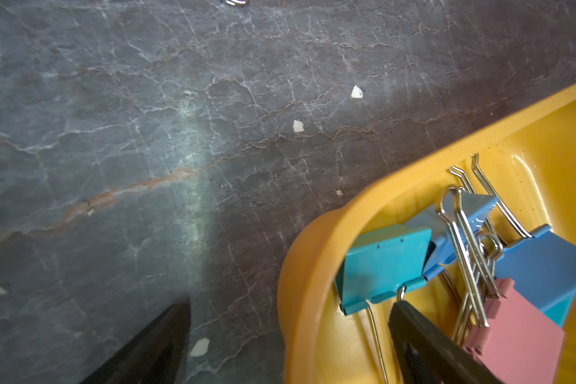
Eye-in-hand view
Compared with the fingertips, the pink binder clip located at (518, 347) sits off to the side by 11.5 cm to the right.
